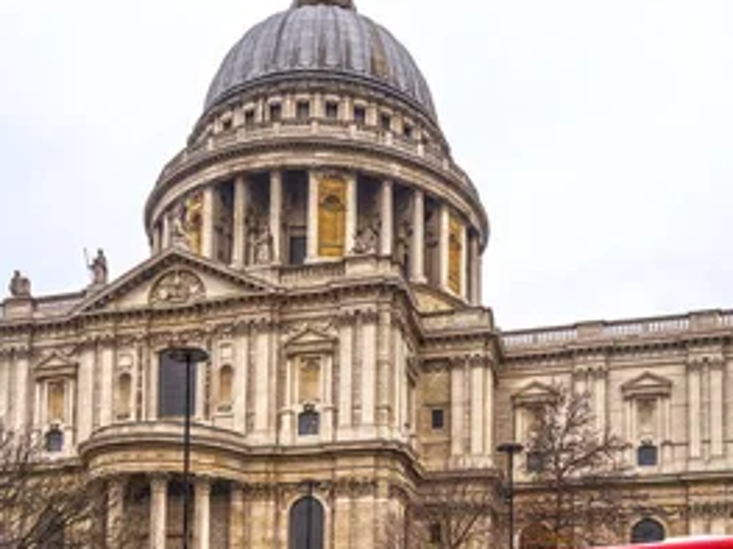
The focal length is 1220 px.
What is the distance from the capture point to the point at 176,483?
184ft

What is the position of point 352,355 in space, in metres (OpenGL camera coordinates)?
(-0.71, -4.09, -61.15)

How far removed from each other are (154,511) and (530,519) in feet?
55.5

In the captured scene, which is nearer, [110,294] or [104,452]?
[104,452]

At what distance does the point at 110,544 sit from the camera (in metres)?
46.2

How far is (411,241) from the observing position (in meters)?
79.8

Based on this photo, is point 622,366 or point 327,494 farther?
point 622,366

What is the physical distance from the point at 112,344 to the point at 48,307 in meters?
6.38

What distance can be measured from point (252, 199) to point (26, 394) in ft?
68.4

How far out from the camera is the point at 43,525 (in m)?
34.8

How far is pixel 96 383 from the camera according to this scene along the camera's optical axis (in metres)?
64.9

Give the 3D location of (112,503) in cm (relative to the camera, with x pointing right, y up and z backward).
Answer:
(-1093, -984, -5165)

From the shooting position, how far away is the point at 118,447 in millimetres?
54281

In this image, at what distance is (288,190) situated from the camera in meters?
79.8

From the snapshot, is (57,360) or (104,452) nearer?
(104,452)

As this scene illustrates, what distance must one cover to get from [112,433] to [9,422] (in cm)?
1486

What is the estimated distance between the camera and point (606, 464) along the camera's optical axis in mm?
63544

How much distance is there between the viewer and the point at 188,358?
35570 mm

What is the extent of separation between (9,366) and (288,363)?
16.8 m

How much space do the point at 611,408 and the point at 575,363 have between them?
11.0ft

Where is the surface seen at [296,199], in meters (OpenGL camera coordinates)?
(-4.57, 4.85, -80.06)
